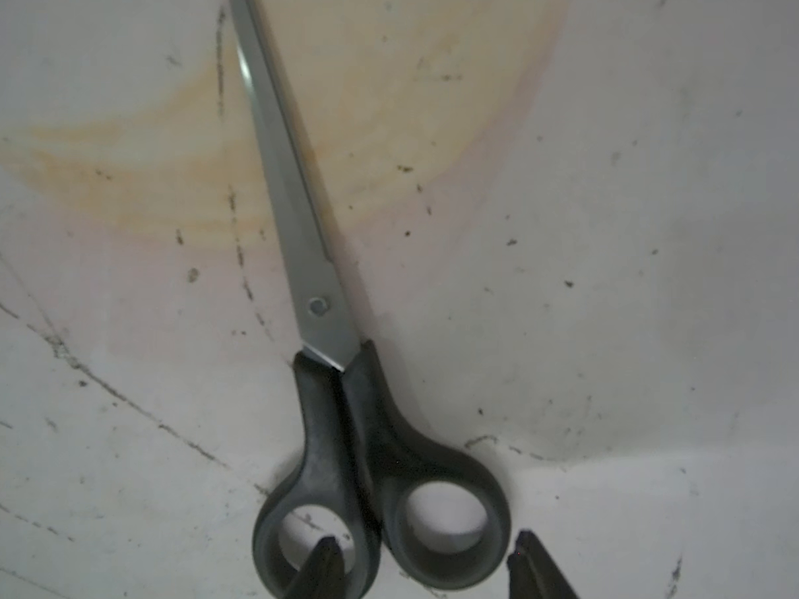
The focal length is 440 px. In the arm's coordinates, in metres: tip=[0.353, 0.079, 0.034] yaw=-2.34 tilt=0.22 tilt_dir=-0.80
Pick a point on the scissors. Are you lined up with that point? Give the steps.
Scissors: pixel (369, 460)
Going straight down, the gripper lands at: (424, 495)
Error right in the image ≈ -0.013 m
Error up in the image ≈ 0.014 m
Image right, in the arm's axes = (cos(yaw), sin(yaw)) = (cos(-2.34), sin(-2.34)) = (-0.696, -0.718)
Image up, in the arm's axes = (-sin(yaw), cos(yaw)) = (0.718, -0.696)
Move = error right × image right + error up × image up = -0.013 × (-0.696, -0.718) + 0.014 × (0.718, -0.696) = (0.019, 0.000) m
Target = tip + move = (0.353, 0.079) + (0.019, 0.000) = (0.372, 0.079) m
Distance to move = √(0.019² + 0.000²) = 0.019 m
Lined up (within 0.02 m)? 0.019 < 0.02, so yes
